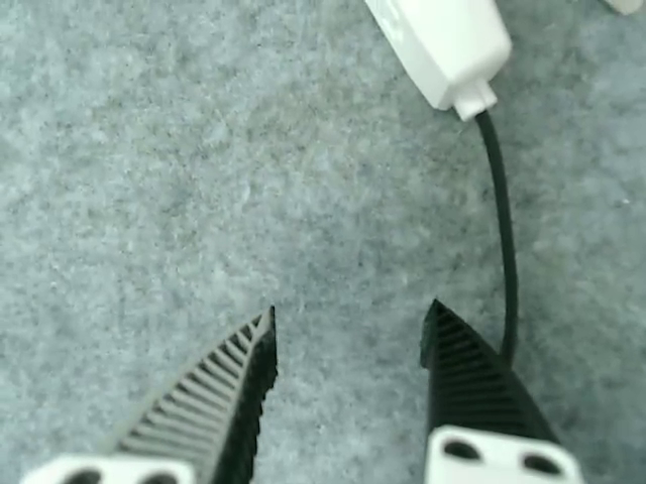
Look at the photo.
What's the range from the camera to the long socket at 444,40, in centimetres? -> Roughly 11.6cm.
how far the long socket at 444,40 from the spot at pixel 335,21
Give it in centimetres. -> roughly 4.6cm
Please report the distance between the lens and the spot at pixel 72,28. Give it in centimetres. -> It's about 15.8cm away.
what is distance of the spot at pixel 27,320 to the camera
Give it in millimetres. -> The depth is 154mm.
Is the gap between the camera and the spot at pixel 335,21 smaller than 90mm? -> no
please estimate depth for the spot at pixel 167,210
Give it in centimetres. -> It's 15.0cm away.
